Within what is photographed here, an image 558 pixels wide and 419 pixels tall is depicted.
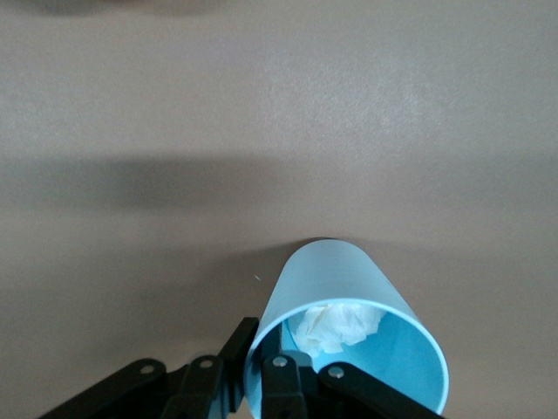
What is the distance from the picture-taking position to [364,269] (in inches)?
6.22

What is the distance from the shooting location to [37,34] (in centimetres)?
17.1

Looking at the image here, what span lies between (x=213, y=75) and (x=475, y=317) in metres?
0.210

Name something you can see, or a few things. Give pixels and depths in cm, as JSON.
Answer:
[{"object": "blue cup", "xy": [394, 356], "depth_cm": 16.5}]

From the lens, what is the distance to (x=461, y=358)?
0.213m

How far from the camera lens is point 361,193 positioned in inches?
7.51

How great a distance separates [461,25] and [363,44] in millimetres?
52

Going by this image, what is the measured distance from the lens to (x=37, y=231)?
0.627 feet

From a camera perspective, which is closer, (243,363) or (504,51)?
(243,363)

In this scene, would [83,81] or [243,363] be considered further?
[83,81]

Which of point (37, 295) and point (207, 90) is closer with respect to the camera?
point (207, 90)

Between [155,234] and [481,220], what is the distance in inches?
7.45

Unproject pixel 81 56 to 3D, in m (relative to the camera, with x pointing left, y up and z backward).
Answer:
(0.104, 0.080, -0.173)

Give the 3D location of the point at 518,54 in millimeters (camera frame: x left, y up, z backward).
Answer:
(-126, 83, -178)

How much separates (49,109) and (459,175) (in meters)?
0.227

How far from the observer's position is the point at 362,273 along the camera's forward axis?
0.151 metres

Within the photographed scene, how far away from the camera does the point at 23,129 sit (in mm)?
180

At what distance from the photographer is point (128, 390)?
100mm
